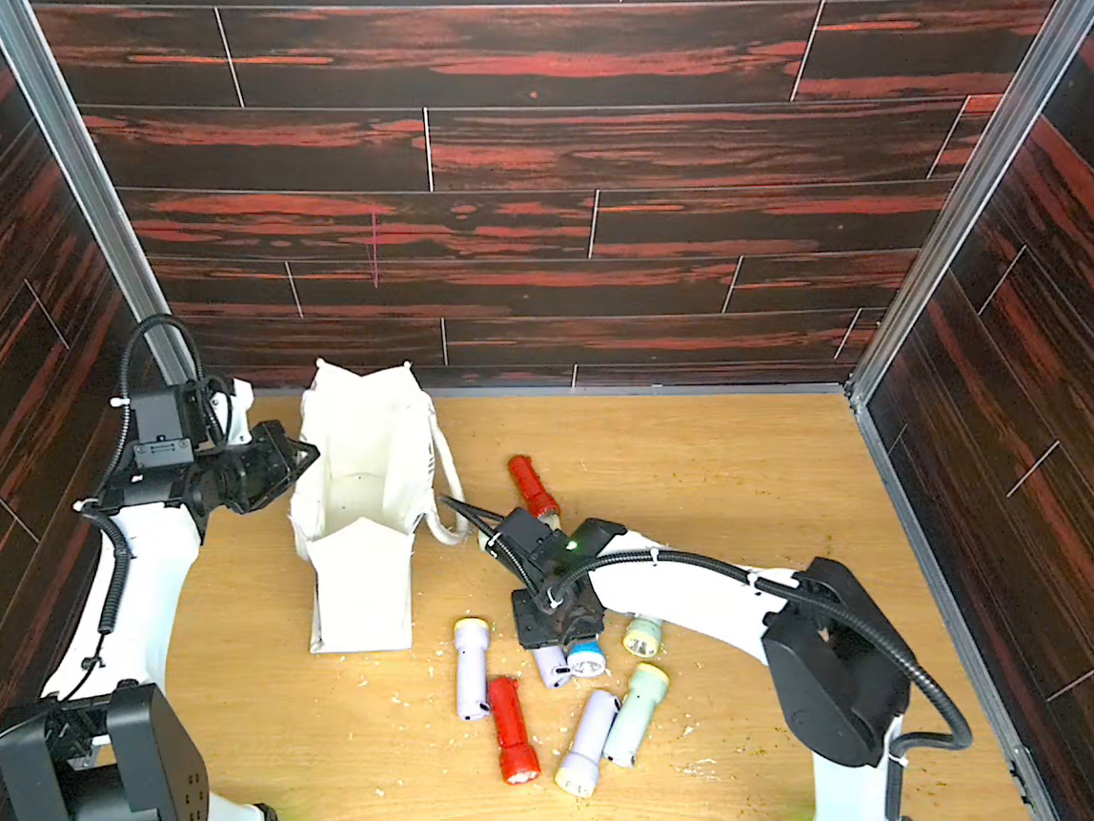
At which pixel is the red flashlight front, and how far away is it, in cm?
(519, 762), 80.9 cm
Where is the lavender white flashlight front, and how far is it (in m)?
(577, 771), 0.805 m
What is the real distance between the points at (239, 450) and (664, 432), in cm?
70.3
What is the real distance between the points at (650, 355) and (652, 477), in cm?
22.8
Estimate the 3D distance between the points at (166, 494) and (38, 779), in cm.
22.7
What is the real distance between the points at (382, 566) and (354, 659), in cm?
23.6
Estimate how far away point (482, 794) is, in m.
0.820
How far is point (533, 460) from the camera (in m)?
1.121
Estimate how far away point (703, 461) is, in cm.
113.0
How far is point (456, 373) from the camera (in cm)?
124.5
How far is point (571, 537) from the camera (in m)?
0.677
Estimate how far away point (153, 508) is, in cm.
56.4
